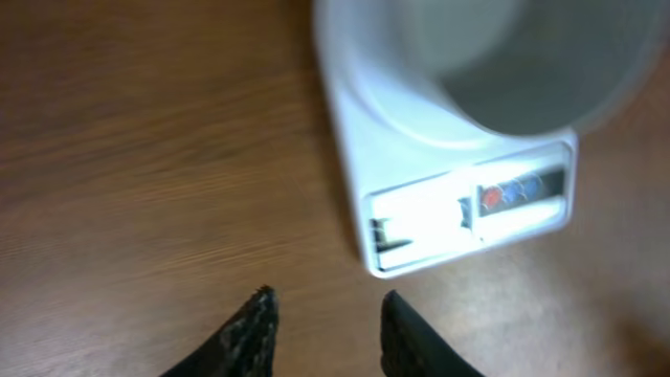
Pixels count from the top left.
* **dist the surface at [316, 19] to the surface at [137, 149]:** 130 mm
* **the surface at [571, 359]-the surface at [180, 317] closer to camera:** the surface at [180, 317]
* **further back: the surface at [531, 337] or the surface at [316, 19]:** the surface at [531, 337]
* **the surface at [137, 149] depth value:** 197 mm
* **the surface at [320, 335] camera depth:** 242 mm
